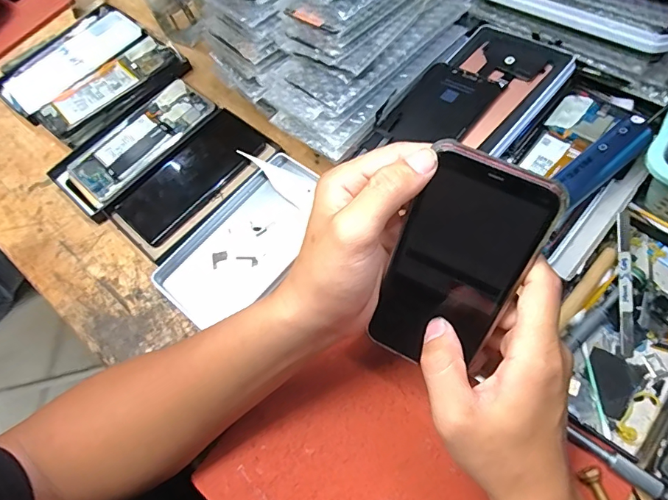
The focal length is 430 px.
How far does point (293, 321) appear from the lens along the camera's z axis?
0.258 metres

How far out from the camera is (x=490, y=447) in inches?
9.05

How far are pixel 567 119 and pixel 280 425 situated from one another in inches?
14.19

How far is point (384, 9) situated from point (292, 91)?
10.1 cm

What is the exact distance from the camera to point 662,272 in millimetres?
343

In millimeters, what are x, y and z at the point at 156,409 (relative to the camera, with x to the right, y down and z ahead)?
(-118, 108, 297)

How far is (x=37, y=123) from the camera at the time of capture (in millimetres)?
547

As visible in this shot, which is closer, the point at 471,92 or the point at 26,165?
the point at 471,92

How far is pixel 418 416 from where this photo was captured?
0.331 m

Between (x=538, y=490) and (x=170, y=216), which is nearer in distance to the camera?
(x=538, y=490)

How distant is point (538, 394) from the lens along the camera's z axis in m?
0.229

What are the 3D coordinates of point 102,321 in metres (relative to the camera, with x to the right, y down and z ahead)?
(-0.214, 0.067, 0.414)

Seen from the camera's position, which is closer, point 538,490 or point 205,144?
point 538,490

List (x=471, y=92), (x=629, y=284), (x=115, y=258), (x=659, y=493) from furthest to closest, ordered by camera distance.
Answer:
1. (x=115, y=258)
2. (x=471, y=92)
3. (x=629, y=284)
4. (x=659, y=493)

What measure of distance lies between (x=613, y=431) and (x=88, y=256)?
1.596ft

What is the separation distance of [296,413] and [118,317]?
19.6cm

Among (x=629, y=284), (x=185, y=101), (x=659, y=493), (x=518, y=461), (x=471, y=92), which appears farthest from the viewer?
(x=185, y=101)

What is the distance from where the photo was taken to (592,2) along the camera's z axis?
347mm

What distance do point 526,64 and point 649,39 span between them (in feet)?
0.301

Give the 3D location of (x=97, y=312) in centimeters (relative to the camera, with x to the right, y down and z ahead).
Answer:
(-22.1, 5.9, 42.0)

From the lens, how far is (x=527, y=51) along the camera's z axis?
391mm

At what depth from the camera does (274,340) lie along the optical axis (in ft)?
0.875

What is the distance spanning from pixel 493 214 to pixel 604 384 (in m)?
0.185
